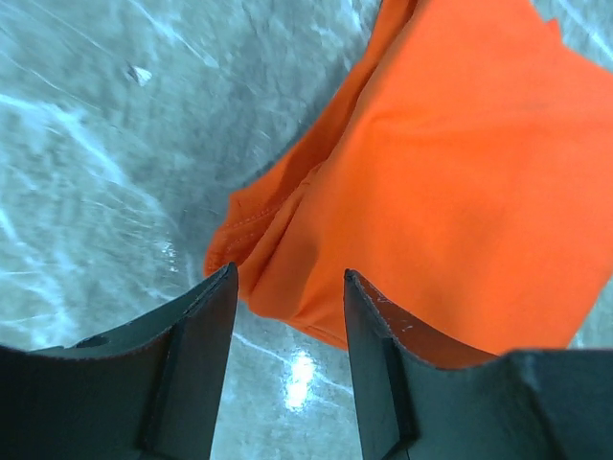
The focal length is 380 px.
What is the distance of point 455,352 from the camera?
7.1 cm

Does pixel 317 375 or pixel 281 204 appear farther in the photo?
pixel 317 375

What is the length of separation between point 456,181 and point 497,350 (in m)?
0.10

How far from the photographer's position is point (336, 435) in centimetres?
22.6

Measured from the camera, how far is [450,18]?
183 mm

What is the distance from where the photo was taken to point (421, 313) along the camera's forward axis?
20.0 cm

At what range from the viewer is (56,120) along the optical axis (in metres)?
0.18

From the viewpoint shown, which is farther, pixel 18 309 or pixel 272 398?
pixel 272 398

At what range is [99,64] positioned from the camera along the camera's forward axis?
18.4cm

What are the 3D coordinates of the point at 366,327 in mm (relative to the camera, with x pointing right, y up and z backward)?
(16, -24, -96)

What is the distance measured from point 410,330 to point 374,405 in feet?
0.06

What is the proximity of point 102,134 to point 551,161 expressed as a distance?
0.23m

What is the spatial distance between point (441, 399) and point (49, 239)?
0.652 feet

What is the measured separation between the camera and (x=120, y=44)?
18.5 cm

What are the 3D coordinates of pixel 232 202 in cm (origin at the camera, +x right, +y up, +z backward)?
(-3.9, 1.6, -20.0)

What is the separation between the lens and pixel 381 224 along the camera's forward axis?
19.1cm

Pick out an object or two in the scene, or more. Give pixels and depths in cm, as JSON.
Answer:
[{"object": "orange t-shirt", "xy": [460, 183], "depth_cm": 19.4}]

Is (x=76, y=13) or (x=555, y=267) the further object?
(x=555, y=267)
